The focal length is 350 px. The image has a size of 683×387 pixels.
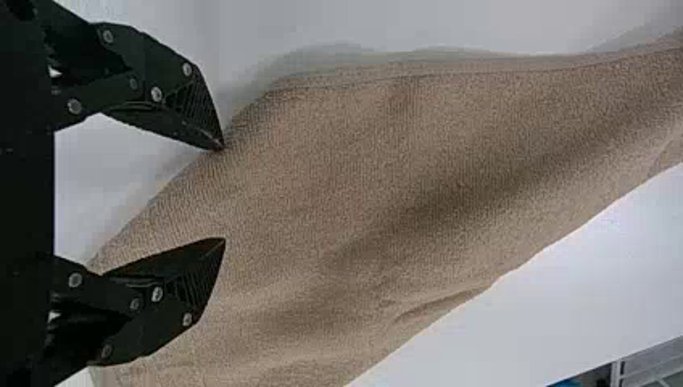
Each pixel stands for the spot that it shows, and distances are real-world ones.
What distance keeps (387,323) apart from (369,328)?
1.5 centimetres

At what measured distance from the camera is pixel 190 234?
22.8cm

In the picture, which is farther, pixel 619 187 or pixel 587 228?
pixel 587 228

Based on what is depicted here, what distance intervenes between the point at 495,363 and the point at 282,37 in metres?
0.340

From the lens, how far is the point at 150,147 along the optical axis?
20.9 centimetres

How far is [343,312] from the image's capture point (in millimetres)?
272

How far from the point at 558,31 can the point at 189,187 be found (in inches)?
10.20

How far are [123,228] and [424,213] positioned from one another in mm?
200

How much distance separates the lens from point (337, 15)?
203 mm

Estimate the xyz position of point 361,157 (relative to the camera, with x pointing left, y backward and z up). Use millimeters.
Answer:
(-10, -233, 23)

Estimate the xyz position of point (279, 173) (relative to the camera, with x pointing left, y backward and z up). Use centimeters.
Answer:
(4.3, -22.4, 1.2)

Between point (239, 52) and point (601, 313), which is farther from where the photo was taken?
point (601, 313)

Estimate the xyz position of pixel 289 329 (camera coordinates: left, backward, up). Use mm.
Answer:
(45, -272, -107)

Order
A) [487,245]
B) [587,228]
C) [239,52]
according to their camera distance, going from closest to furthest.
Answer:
[239,52] → [487,245] → [587,228]

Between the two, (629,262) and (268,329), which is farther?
(629,262)

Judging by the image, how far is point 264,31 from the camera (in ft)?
0.655

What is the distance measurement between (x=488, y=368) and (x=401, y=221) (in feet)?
0.648

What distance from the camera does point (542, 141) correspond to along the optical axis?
0.241m

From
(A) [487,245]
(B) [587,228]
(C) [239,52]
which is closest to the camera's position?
(C) [239,52]

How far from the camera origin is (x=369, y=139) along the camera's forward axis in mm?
230

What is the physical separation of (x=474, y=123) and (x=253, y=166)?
0.487ft

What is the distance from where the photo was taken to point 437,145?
238 mm

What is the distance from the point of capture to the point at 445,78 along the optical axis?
22.3cm
